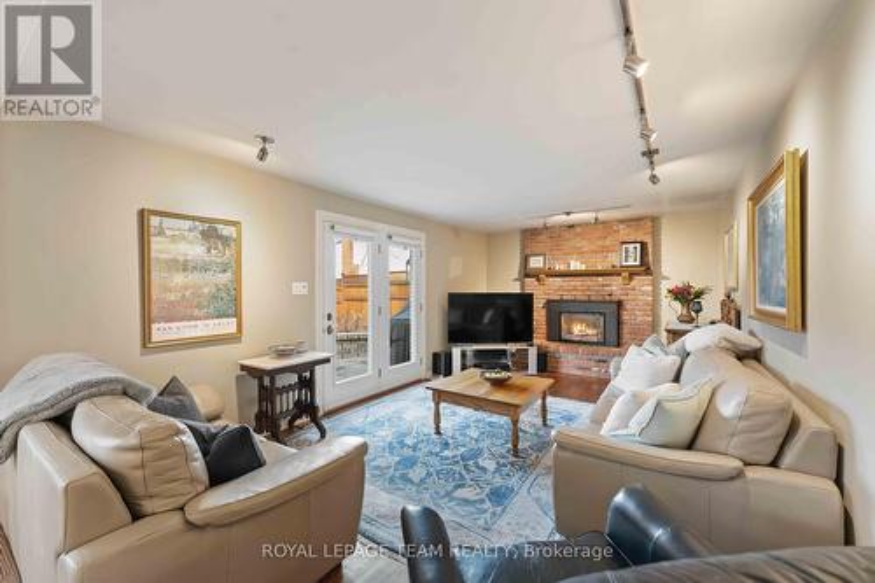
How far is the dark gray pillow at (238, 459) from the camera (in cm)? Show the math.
Opposite edges: (205, 464), (259, 444)
Actual size: about 21.5 cm
Size in pixels = sqrt((259 - 205)^2 + (464 - 444)^2) = 58 px
Focal length: about 380 px
Depth = focal length * actual size / size in pixels = 380 * 21.5 / 58 = 140.9 cm
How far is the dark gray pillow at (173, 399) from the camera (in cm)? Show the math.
Opposite edges: (165, 383), (205, 420)
Actual size: about 28.4 cm
Size in pixels = sqrt((205 - 165)^2 + (420 - 383)^2) = 54 px
Depth = focal length * actual size / size in pixels = 380 * 28.4 / 54 = 199.9 cm
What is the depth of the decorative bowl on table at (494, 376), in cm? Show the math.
Opposite edges: (481, 376), (512, 376)
Actual size: about 27.3 cm
Size in pixels = 512 - 481 = 31 px
Depth = focal length * actual size / size in pixels = 380 * 27.3 / 31 = 334.6 cm
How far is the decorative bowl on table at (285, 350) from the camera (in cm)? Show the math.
Opposite edges: (268, 351), (306, 347)
Actual size: about 33.5 cm
Size in pixels = sqrt((306 - 268)^2 + (351 - 347)^2) = 38 px
Depth = focal length * actual size / size in pixels = 380 * 33.5 / 38 = 335.0 cm
